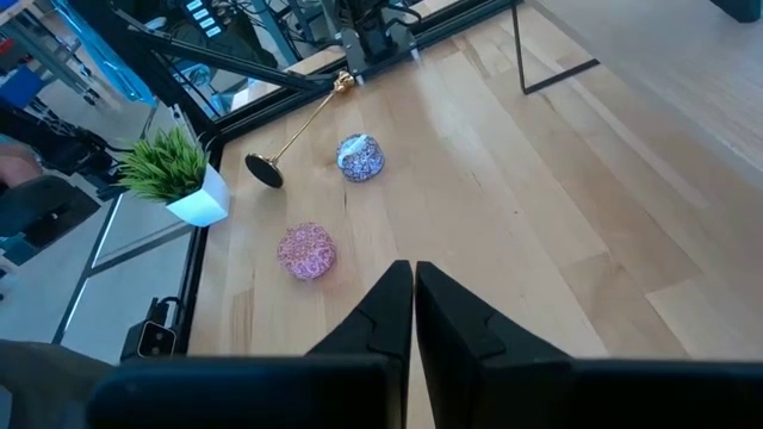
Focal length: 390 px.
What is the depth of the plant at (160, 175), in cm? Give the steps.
Physical size ≈ 9.8 cm
Opposite edges: (145, 198), (186, 139)
Size in the image = √((186 − 145)² + (198 − 139)²) = 72 px
Depth = focal length × physical size / size in the image = 390 × 9.8 / 72 = 53.1 cm
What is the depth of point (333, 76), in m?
0.696
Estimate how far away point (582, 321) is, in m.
0.317
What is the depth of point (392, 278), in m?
0.092
